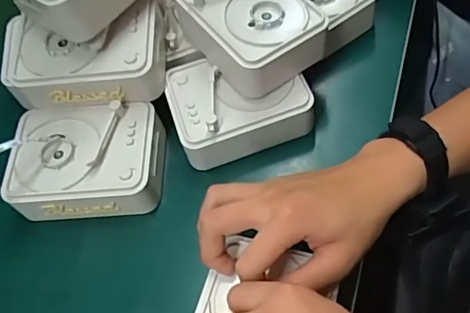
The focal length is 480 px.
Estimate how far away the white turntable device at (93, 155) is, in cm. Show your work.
Opposite edges: (7, 162), (164, 161)
Real size ≈ 14.3 cm
Size in pixels = √((164 − 7)² + (162 − 161)²) = 157 px
Depth = focal length × real size / size in pixels = 480 × 14.3 / 157 = 43.7 cm
